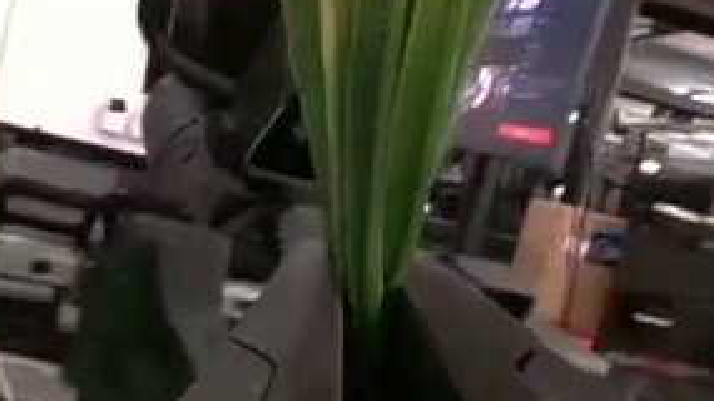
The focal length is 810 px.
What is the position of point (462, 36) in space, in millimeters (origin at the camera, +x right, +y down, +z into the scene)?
(11, -18, 89)

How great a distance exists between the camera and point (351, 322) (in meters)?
0.085

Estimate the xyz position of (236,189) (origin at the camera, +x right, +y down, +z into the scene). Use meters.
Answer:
(-0.036, -0.004, 0.240)

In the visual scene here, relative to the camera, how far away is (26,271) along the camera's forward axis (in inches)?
8.51

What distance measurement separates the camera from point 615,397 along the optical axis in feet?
0.224

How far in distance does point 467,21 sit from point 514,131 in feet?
2.992

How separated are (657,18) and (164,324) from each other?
3695mm

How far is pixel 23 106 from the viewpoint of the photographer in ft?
9.504

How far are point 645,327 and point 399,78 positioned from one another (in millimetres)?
2225

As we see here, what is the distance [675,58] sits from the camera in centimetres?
357.9

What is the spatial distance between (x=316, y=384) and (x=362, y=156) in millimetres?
31

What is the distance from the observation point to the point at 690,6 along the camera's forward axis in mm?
3536

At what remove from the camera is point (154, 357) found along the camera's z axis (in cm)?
20.1

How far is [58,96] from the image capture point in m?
2.918

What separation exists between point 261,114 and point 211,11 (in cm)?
4.9

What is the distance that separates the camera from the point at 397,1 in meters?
0.087

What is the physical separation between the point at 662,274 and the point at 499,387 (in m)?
2.228

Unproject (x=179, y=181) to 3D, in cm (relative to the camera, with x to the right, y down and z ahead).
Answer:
(-5.5, -0.6, 25.0)
